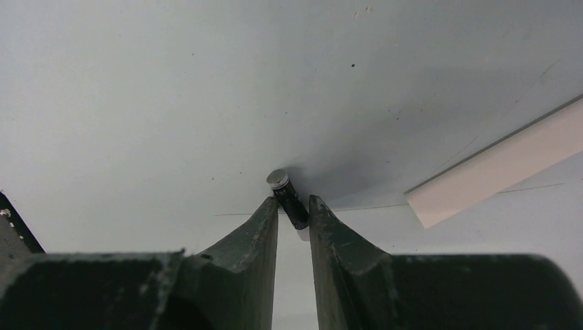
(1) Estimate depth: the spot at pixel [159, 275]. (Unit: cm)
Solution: roughly 3.3 cm
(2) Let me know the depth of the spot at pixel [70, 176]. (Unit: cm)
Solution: roughly 13.3 cm
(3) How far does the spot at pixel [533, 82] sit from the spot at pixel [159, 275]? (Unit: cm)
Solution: roughly 15.9 cm
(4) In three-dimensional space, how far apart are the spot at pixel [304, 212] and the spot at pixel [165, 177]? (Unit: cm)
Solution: roughly 6.9 cm
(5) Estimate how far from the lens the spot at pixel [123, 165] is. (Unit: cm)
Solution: roughly 13.2 cm
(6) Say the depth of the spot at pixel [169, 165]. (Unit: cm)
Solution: roughly 13.4 cm
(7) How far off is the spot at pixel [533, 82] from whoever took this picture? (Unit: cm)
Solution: roughly 12.7 cm
